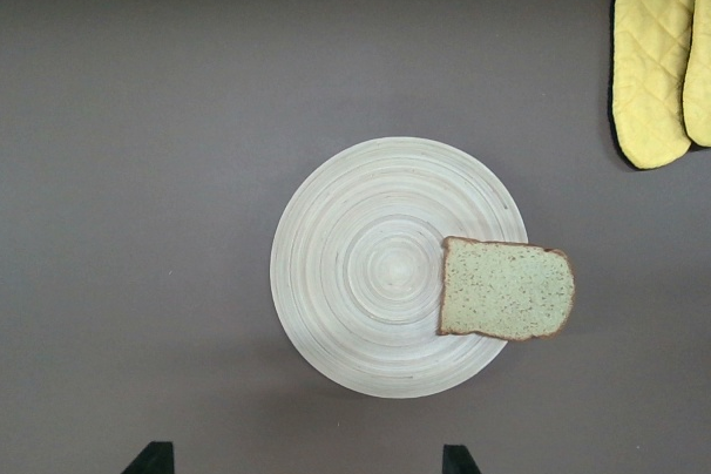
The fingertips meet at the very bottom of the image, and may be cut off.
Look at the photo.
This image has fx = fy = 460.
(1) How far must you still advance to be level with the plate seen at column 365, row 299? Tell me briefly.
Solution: Still 386 mm.
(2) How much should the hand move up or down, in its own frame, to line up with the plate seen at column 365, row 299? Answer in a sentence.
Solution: Jog 6 mm up.
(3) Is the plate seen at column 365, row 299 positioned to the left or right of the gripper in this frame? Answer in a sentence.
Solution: For the plate seen at column 365, row 299, it's right.
